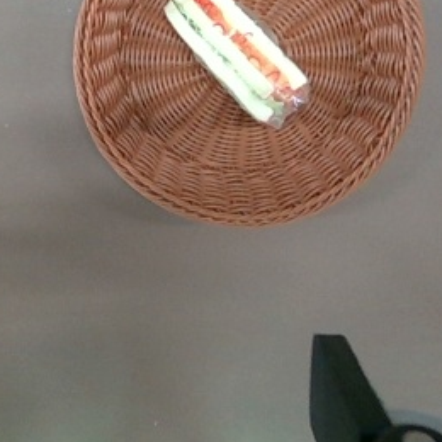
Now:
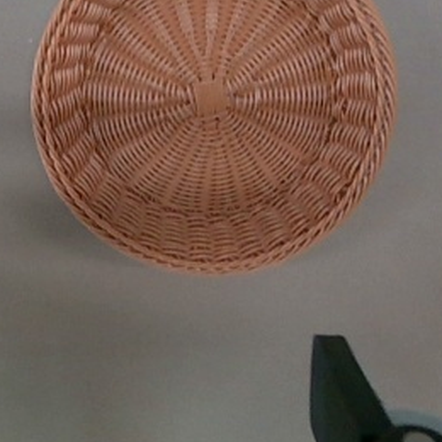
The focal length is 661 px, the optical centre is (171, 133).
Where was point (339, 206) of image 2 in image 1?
[372, 156]
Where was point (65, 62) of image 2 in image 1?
[104, 27]
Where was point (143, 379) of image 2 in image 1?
[189, 333]
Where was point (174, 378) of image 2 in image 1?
[218, 331]
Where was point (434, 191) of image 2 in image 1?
out of view
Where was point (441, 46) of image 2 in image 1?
out of view
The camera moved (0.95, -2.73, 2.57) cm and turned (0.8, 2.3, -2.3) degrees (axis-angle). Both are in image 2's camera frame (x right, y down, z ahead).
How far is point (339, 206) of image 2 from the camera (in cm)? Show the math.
Same point in image 1: (372, 156)
Lens distortion: small
Corrected for the turn = (372, 156) rotated by (-0.8, -2.3, 2.3) degrees = (342, 172)
Parallax in y = 172 - 206 = -34 px
Pixels from centre = 172 - 133 = 39 px
Depth = (focal length * move down - pixels from centre * move ahead) / parallax = (661 * (-2.73) - 39 * 2.57) / (-34) = (-1804.53 - 100.23) / (-34) = -1904.76 / (-34) = 56.0 cm
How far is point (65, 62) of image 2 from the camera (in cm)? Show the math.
Same point in image 1: (104, 27)
Lens distortion: small
Corrected for the turn = (104, 27) rotated by (-0.8, -2.3, 2.3) degrees = (81, 33)
Parallax in y = 33 - 62 = -29 px
Pixels from centre = 33 - 133 = -100 px
Depth = (focal length * move down - pixels from centre * move ahead) / parallax = (661 * (-2.73) - (-100) * 2.57) / (-29) = (-1804.53 - (-257)) / (-29) = -1547.53 / (-29) = 53.4 cm
